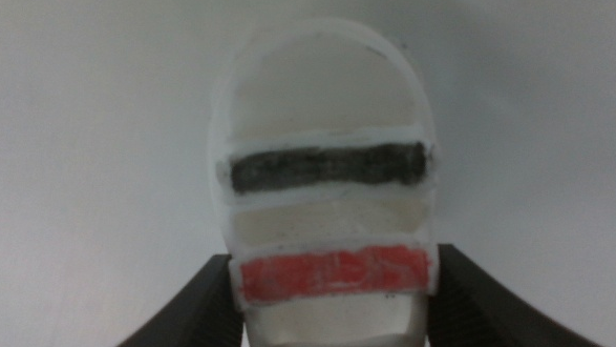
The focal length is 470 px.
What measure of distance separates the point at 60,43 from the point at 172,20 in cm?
3.1

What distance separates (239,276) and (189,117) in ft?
0.206

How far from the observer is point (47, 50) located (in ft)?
0.440

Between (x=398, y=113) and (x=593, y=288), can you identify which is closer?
(x=398, y=113)

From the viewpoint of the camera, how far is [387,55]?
0.338 feet

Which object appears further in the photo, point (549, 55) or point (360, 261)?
point (549, 55)

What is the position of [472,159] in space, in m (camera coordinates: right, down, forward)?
(0.052, -0.004, 0.148)

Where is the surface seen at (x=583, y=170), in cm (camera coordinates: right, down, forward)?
(8.7, -0.1, 14.8)

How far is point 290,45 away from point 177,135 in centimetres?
5.9

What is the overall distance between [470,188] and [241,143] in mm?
84

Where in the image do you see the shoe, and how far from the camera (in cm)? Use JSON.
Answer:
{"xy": [323, 105], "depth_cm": 10.1}

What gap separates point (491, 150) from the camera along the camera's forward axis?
0.482 ft

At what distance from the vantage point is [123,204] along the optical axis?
15.4 cm

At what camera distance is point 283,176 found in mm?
100

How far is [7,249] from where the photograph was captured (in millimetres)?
159

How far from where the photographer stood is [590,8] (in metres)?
0.134

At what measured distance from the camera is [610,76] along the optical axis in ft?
0.461

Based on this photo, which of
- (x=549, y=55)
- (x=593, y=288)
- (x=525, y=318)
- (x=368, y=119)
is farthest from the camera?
(x=593, y=288)
